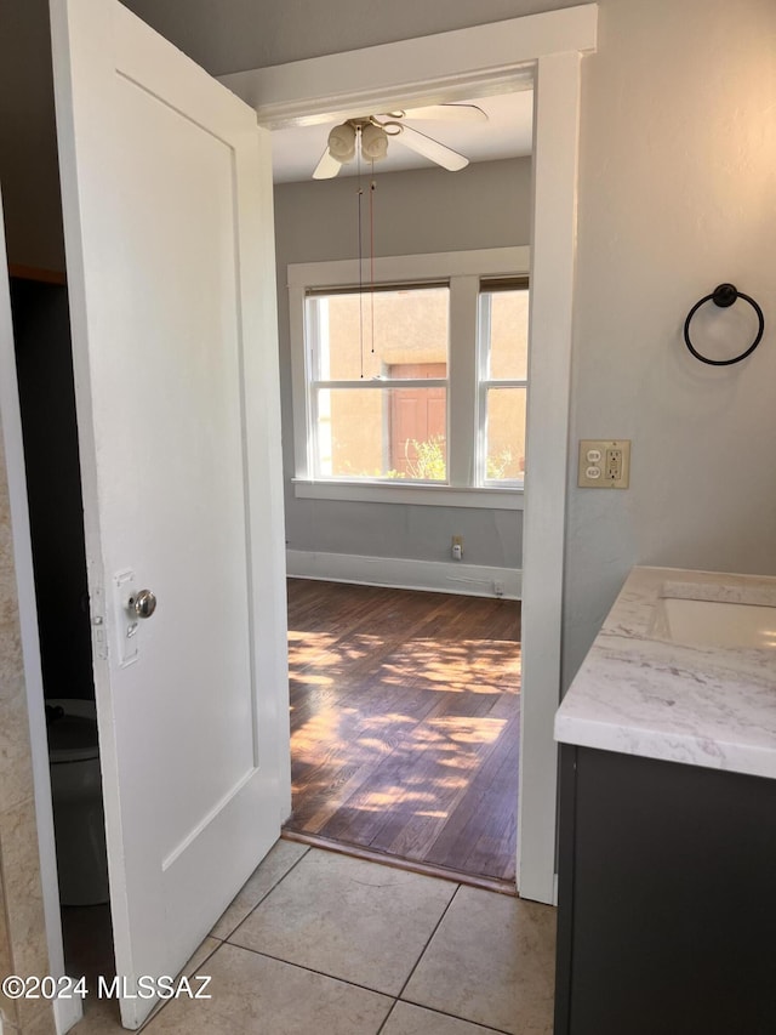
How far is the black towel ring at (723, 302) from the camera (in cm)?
161.8
